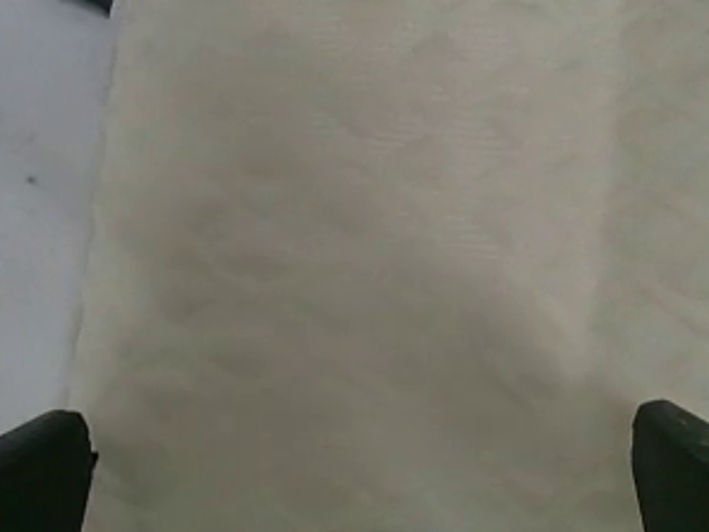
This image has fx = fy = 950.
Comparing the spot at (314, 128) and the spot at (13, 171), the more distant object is the spot at (13, 171).
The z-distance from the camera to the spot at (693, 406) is 14.4 cm.
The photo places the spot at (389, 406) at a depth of 14.8 cm.
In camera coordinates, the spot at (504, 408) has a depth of 14.7 cm.
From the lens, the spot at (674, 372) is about 14.5 cm away.
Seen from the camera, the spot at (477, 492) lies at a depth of 14.6 cm.
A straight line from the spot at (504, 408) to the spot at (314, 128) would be 5.3 cm long.
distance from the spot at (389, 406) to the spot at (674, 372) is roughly 4.5 cm
